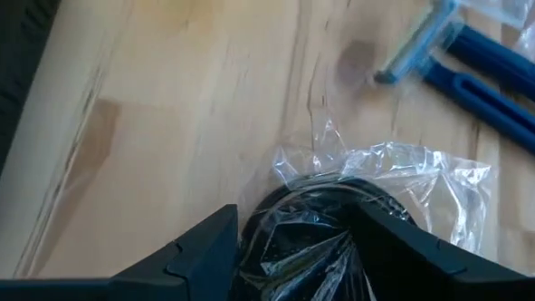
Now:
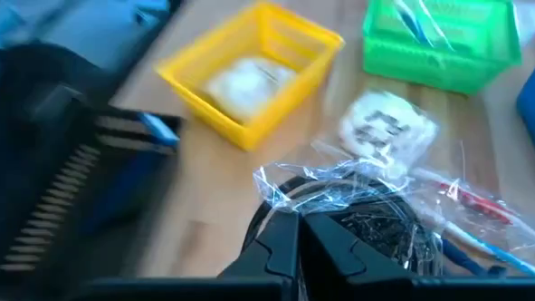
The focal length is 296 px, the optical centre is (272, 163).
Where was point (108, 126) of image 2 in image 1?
out of view
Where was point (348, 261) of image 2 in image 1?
on the gripper
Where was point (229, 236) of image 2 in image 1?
[144, 90]
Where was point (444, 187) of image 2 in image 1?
out of view
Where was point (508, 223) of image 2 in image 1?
out of view
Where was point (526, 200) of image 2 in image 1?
out of view
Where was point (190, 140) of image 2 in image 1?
out of view
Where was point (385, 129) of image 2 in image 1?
out of view
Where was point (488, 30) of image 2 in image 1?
out of view
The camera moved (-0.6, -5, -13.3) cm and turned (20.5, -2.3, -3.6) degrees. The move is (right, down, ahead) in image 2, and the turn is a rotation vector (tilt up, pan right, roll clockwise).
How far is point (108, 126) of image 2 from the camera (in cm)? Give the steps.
Match in image 1: out of view, so can't triangulate
Depth ≈ 26.8 cm
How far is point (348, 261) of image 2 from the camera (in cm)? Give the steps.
Match in image 1: it moves with the camera, so can't triangulate
Depth ≈ 6.5 cm
